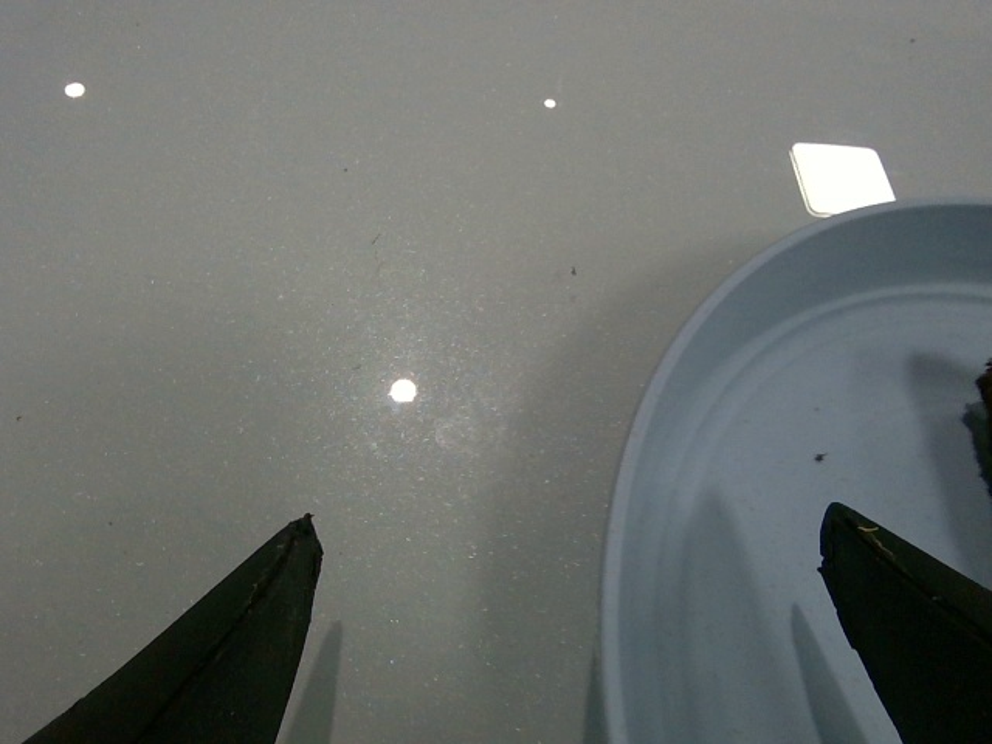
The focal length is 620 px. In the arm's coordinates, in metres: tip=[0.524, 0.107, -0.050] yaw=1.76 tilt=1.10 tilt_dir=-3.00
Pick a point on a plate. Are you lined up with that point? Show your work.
Plate: pixel (744, 467)
Where the gripper would land, going straight down: (521, 565)
Offset right in the picture ≈ 0.048 m
Offset up in the picture ≈ 0.020 m
Picture right, in the arm's axes = (cos(yaw), sin(yaw)) = (cos(1.76), sin(1.76)) = (-0.188, 0.982)
Picture up, in the arm's axes = (-sin(yaw), cos(yaw)) = (-0.982, -0.188)
Move = offset right × picture right + offset up × picture up = 0.048 × (-0.188, 0.982) + 0.020 × (-0.982, -0.188) = (-0.029, 0.043) m
Goal = tip + move = (0.524, 0.107) + (-0.029, 0.043) = (0.495, 0.150) m
Distance to move = √((-0.029)² + 0.043²) = 0.052 m
Lined up (within 0.02 m)? 0.052 ≥ 0.02, so no
